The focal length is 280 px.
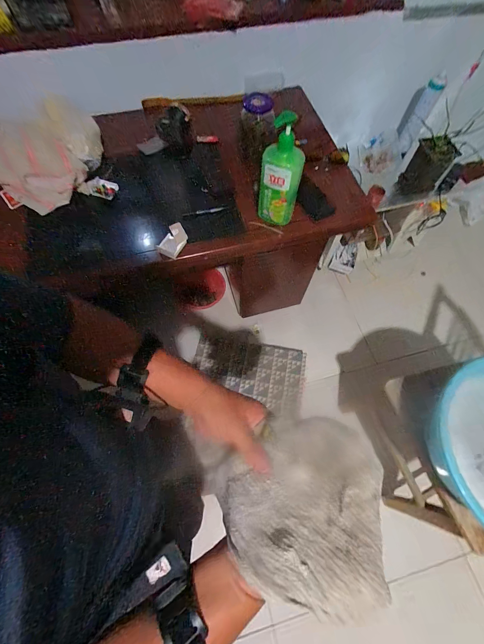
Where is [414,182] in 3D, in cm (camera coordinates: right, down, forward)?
(72.4, -58.8, 115.6)

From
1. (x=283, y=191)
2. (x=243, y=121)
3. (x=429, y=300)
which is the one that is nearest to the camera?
(x=283, y=191)

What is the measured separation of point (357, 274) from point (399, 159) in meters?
0.603

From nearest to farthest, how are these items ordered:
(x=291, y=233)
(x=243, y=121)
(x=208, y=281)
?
(x=243, y=121)
(x=291, y=233)
(x=208, y=281)

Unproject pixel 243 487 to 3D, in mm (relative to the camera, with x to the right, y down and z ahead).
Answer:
(1, 196, 325)

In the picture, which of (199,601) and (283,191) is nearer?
(199,601)

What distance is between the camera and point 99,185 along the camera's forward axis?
80.8 centimetres

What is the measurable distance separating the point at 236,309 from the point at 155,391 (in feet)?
3.344

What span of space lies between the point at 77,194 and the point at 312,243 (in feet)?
2.682

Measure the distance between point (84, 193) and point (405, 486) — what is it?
1.600m

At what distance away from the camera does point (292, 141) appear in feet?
1.886

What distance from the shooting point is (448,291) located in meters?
1.493

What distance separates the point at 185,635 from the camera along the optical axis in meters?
0.251

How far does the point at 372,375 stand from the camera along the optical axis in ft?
4.309

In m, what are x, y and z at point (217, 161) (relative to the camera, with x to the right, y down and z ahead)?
(-0.088, -0.572, 0.983)

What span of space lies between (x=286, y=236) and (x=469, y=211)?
1289 mm

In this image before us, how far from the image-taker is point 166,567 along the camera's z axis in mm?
276

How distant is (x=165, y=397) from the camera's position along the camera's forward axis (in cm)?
37.6

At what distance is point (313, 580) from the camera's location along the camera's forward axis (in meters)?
0.253

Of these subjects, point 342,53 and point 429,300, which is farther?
point 429,300

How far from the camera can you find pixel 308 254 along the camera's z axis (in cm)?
113.9

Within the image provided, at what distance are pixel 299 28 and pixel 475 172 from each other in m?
1.351

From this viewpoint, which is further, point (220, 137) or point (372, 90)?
point (372, 90)
